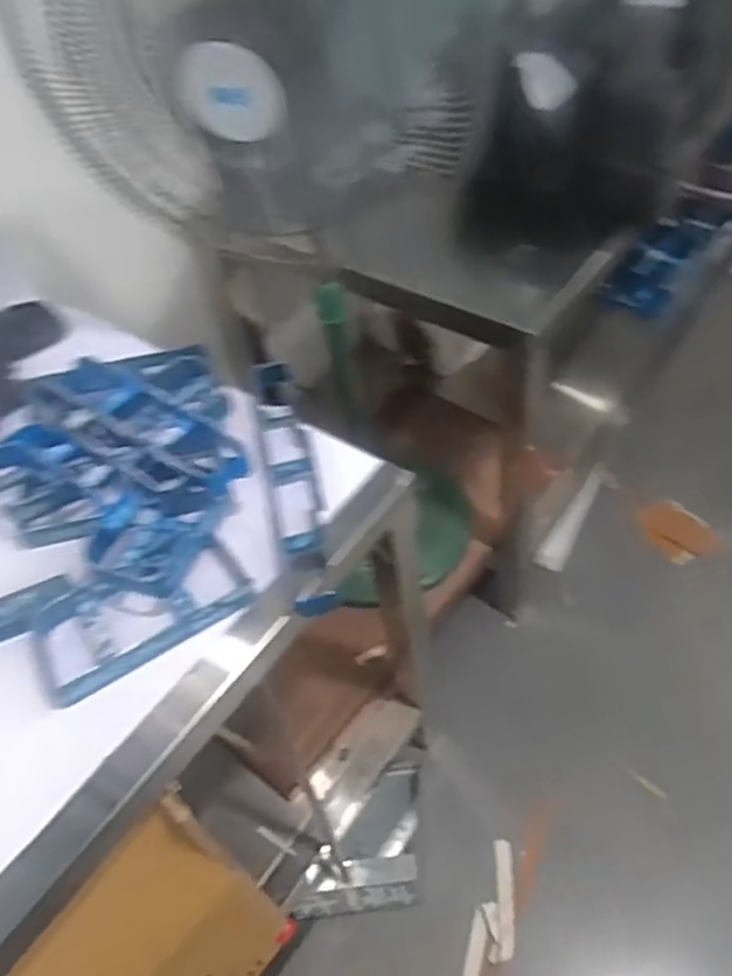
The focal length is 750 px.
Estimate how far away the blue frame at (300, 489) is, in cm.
89.7
